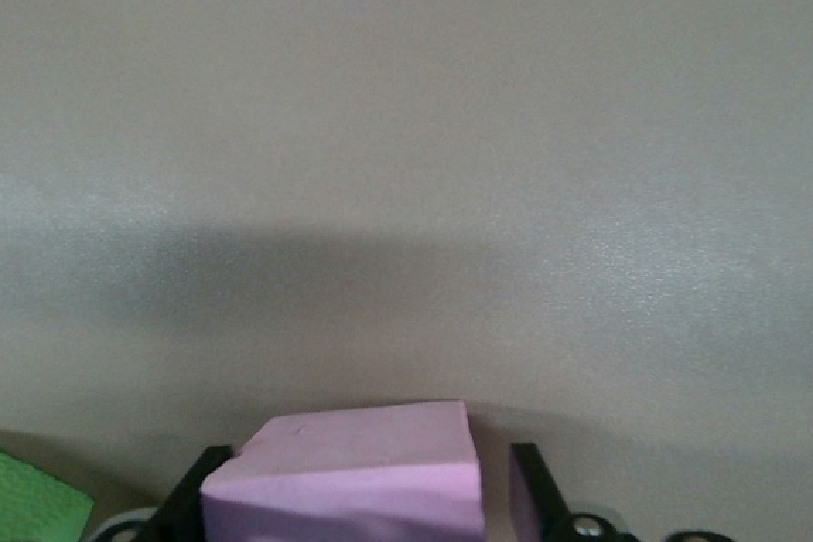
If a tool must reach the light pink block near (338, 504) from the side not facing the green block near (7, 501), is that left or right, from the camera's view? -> right
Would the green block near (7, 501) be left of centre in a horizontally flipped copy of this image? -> no
